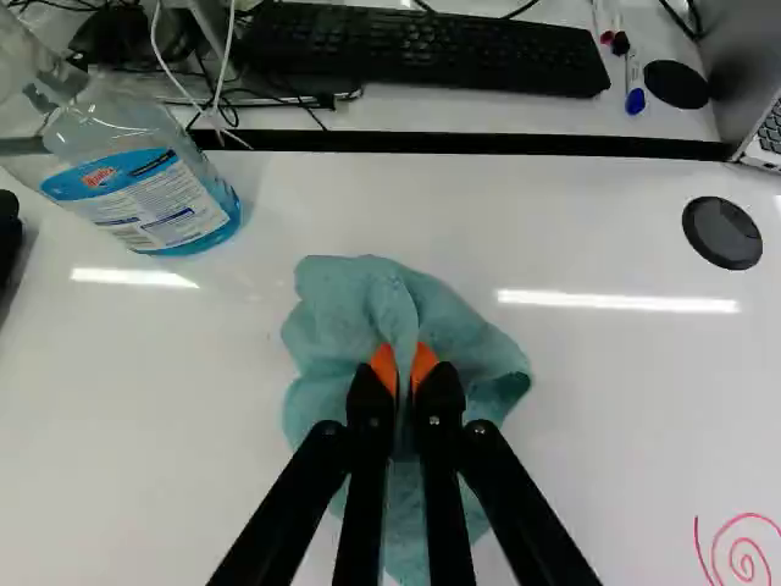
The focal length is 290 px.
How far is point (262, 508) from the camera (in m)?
0.09
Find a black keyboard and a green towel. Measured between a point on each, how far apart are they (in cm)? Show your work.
Black keyboard: pixel (419, 48), depth ≈ 33.6 cm
Green towel: pixel (364, 302), depth ≈ 18.4 cm
Gap in the image plane ≈ 29.9 cm
Depth gap = 33.6 - 18.4 = 15.2 cm
Straight-line distance = sqrt(gap in the image plane^2 + depth gap^2) = sqrt(29.9^2 + 15.2^2) = 33.5 cm
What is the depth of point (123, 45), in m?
0.34
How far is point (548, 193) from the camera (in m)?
0.32
